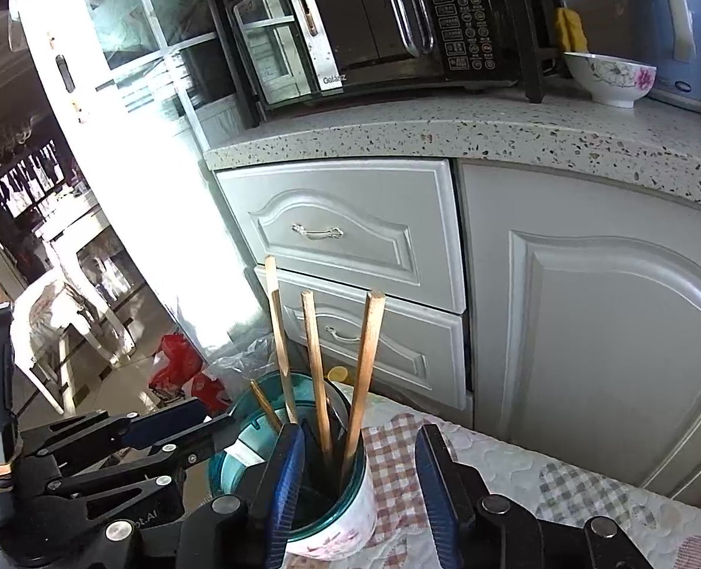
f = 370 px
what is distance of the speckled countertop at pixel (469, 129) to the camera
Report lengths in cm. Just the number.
32.0
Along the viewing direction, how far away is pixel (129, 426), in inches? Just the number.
6.6
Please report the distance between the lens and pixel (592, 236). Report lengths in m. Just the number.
0.315
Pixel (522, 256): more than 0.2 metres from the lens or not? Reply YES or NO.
YES
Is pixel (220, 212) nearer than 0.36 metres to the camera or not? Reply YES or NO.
NO
